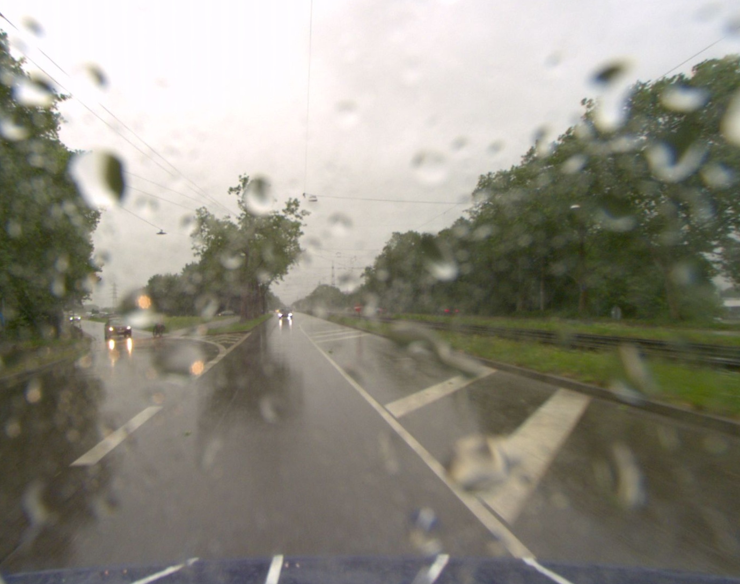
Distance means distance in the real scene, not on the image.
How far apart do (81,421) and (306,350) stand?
11.3 meters

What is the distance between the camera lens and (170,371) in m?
12.5

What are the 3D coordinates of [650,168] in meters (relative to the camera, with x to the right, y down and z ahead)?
(17.95, -8.15, 37.19)

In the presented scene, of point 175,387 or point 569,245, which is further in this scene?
point 569,245

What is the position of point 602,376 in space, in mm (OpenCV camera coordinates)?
(3655, 1418, 8883)

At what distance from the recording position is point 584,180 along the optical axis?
40.5 meters

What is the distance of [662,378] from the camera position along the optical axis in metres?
8.63

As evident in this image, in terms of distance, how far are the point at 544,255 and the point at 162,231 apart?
4494cm

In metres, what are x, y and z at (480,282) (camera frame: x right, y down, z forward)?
(13.60, -1.15, 69.41)

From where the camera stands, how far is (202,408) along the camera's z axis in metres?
7.82

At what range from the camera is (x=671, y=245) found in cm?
4174

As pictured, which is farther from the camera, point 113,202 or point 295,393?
point 113,202

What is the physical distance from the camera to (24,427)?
21.0 feet

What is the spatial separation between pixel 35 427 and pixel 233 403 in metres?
3.17

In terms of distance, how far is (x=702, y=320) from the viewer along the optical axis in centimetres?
4110

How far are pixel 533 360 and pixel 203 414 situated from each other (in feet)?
25.4

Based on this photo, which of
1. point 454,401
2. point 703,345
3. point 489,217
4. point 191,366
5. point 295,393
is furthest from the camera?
point 489,217

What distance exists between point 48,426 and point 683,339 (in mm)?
19736

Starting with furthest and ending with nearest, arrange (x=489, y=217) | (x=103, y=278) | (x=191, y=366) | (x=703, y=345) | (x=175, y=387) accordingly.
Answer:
(x=489, y=217) > (x=103, y=278) > (x=703, y=345) > (x=191, y=366) > (x=175, y=387)

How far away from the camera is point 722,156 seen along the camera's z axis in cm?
3560

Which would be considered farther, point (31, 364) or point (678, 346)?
point (678, 346)

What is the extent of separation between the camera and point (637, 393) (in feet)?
26.8

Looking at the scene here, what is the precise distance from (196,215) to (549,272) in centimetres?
3995
